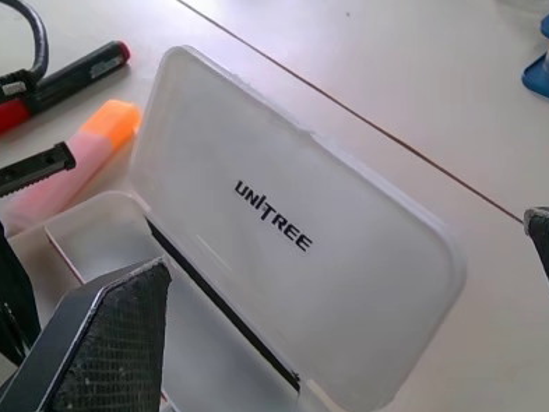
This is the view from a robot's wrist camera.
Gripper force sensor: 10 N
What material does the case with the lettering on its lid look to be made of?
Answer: It looks like translucent, frosted plastic.
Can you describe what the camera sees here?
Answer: An open, frosted case with a printed lid lies on a pale work surface. Beside it on the left are some pens, including a dark one with red ends and a pink one with an orange cap. Dark gripper parts show at the edges of the view, and a bit of something blue is at the upper right.
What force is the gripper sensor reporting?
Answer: 10 N
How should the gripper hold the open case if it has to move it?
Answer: Grip it gently by the base rather than the lid, so the hinge isn't strained and nothing inside spills.
What depth does the camera see the surface at (313,261) at, in m?
Answer: 0.241 meters
